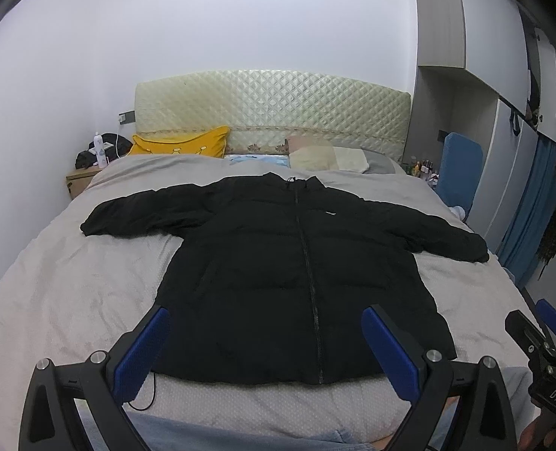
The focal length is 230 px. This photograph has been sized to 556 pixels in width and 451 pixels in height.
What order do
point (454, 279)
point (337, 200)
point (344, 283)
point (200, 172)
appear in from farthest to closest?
1. point (200, 172)
2. point (337, 200)
3. point (454, 279)
4. point (344, 283)

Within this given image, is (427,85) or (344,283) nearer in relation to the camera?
(344,283)

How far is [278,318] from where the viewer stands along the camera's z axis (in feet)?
1.147

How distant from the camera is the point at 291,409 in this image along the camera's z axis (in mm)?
257

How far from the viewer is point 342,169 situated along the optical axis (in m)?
1.089

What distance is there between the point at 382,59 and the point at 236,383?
1.744 metres

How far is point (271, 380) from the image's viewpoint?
28.3 cm

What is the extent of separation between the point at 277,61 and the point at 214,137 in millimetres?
617

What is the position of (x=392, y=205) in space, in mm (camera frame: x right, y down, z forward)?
(398, -72, 731)

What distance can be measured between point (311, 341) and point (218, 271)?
0.233 m

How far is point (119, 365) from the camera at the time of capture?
5.7 cm

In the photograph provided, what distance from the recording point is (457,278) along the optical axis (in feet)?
1.644

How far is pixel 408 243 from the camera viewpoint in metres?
0.601

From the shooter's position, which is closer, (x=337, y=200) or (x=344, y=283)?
(x=344, y=283)

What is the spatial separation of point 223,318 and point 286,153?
1.190 m

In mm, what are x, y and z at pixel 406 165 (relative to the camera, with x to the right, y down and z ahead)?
(909, -432, 1413)

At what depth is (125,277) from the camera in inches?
17.79

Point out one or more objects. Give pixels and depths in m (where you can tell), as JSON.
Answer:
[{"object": "nightstand", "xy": [82, 177], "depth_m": 1.030}, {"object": "quilted headboard", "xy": [270, 105], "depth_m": 1.224}, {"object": "yellow pillow", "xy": [180, 143], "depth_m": 1.176}, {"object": "bed", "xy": [56, 285]}, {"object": "black puffer jacket", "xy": [270, 270], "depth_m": 0.444}]
